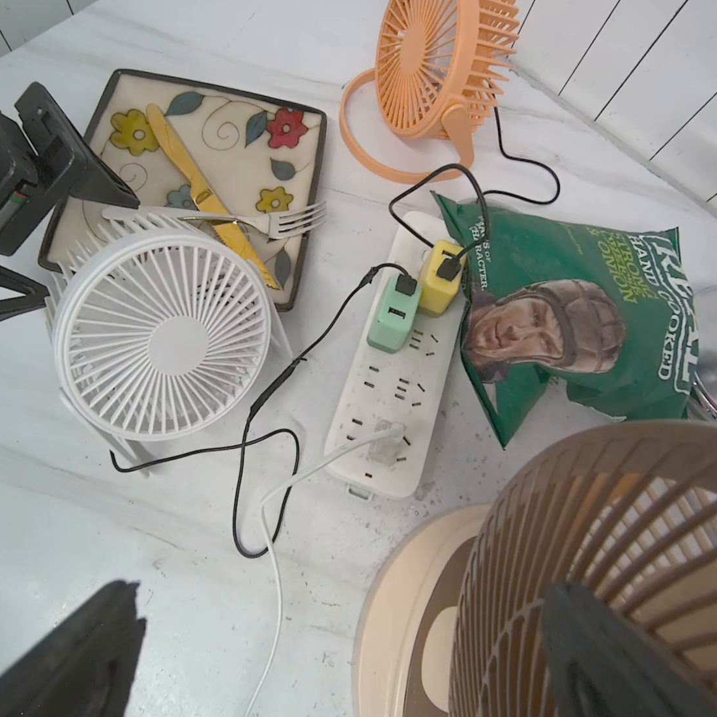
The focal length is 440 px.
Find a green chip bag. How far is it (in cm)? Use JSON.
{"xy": [568, 314], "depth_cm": 31.5}
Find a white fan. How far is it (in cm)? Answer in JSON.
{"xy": [161, 335], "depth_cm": 26.2}
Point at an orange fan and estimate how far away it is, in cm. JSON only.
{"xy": [440, 51], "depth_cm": 37.6}
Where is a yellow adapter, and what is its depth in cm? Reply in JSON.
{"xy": [440, 279], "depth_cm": 33.3}
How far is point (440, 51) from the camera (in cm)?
37.6
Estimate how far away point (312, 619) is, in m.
0.309
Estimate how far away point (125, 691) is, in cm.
8.8
